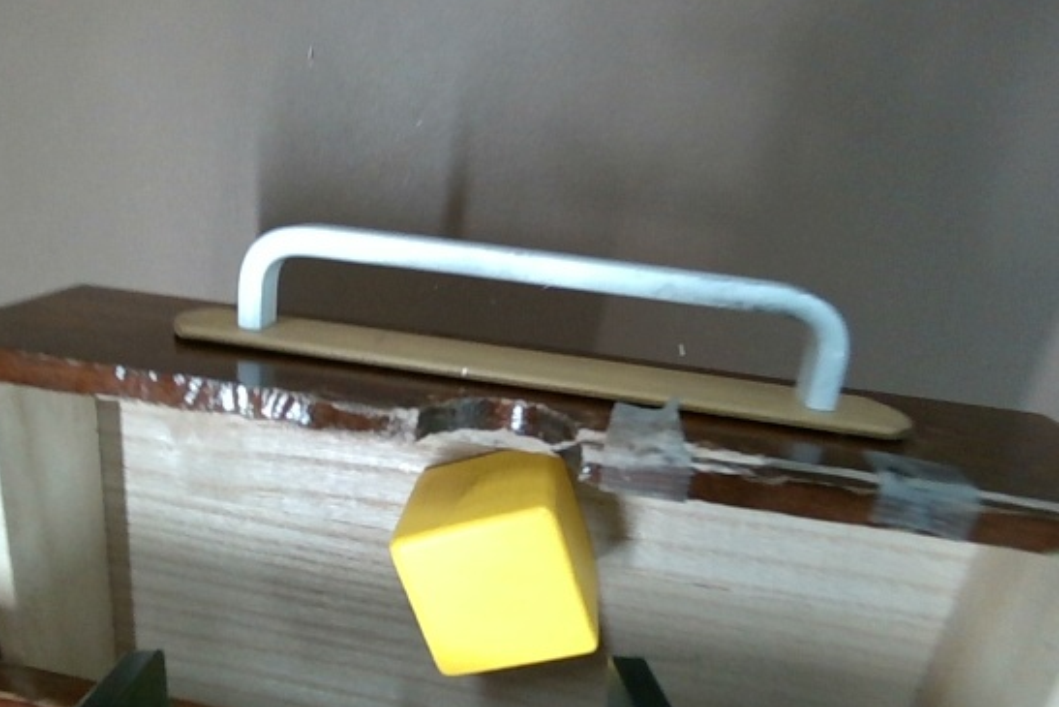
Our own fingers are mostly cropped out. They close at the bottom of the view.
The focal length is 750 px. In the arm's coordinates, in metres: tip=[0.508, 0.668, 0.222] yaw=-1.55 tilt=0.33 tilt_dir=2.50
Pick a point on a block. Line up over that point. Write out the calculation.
Block: pixel (496, 564)
Going straight down, the gripper lands at: (445, 536)
Offset right in the picture: about 0.015 m
Offset up in the picture: about -0.007 m
Picture right, in the arm's axes = (cos(yaw), sin(yaw)) = (cos(-1.55), sin(-1.55)) = (0.021, -1.000)
Picture up, in the arm's axes = (-sin(yaw), cos(yaw)) = (1.000, 0.021)
Move = offset right * picture right + offset up * picture up = 0.015 * (0.021, -1.000) + (-0.007) * (1.000, 0.021) = (-0.007, -0.015) m
Target = tip + move = (0.508, 0.668) + (-0.007, -0.015) = (0.501, 0.653) m
Length of the move = sqrt((-0.007)^2 + (-0.015)^2) = 0.017 m
Already lined up (within 0.02 m)? 0.017 < 0.02, so yes
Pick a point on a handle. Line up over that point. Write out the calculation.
Handle: pixel (537, 274)
Going straight down, the gripper lands at: (445, 536)
Offset right in the picture: about 0.022 m
Offset up in the picture: about 0.073 m
Picture right, in the arm's axes = (cos(yaw), sin(yaw)) = (cos(-1.55), sin(-1.55)) = (0.021, -1.000)
Picture up, in the arm's axes = (-sin(yaw), cos(yaw)) = (1.000, 0.021)
Move = offset right * picture right + offset up * picture up = 0.022 * (0.021, -1.000) + 0.073 * (1.000, 0.021) = (0.073, -0.020) m
Target = tip + move = (0.508, 0.668) + (0.073, -0.020) = (0.581, 0.648) m
Length of the move = sqrt(0.073^2 + (-0.020)^2) = 0.076 m
Already lined up (within 0.02 m)? 0.076 >= 0.02, so no
